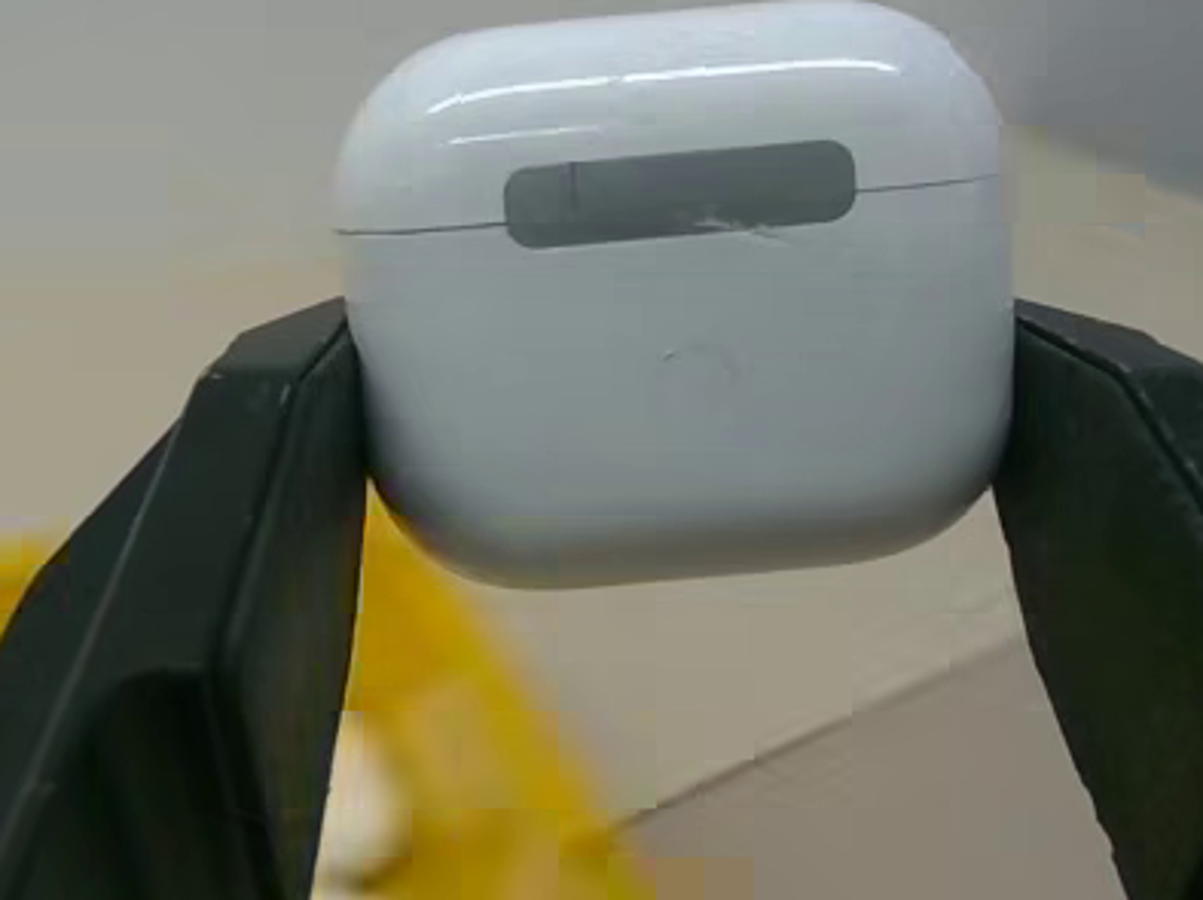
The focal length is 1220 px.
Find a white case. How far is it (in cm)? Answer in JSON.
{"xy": [673, 285], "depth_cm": 8.4}
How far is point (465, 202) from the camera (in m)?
0.083
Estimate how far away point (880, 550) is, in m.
0.091
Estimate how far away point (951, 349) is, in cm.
8.5
